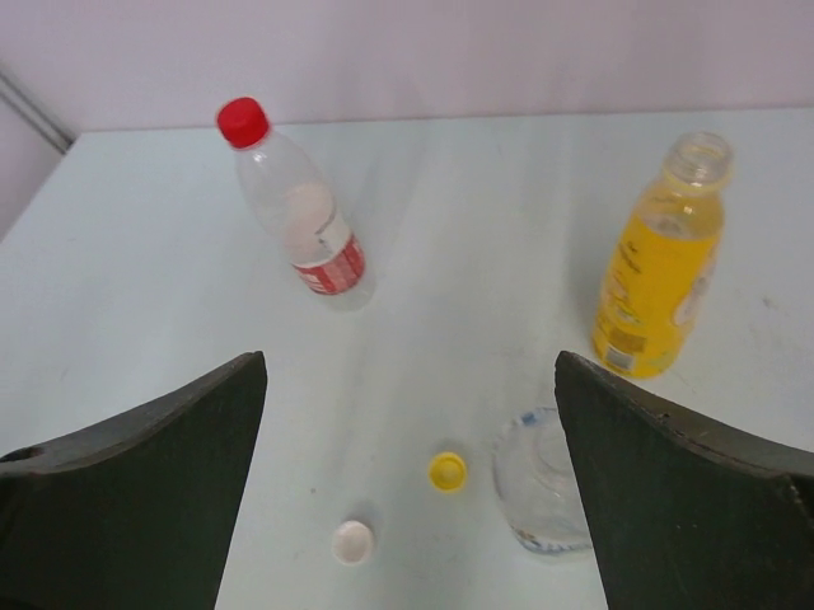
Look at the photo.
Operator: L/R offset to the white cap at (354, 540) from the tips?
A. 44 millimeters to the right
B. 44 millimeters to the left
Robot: B.
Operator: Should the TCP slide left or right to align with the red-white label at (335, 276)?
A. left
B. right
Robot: A.
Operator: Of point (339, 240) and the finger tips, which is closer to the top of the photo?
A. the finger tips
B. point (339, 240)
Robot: B.
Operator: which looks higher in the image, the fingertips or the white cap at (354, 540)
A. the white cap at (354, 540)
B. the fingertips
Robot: B.
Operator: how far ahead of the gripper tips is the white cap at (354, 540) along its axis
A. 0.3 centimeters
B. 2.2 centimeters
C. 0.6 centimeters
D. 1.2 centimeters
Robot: B.
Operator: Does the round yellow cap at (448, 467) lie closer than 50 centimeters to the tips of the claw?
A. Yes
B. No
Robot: A.
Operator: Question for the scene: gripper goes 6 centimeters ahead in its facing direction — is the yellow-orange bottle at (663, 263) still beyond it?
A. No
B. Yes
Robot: B.
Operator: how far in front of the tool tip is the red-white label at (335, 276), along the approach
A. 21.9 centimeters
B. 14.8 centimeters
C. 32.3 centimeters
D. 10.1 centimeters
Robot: A.
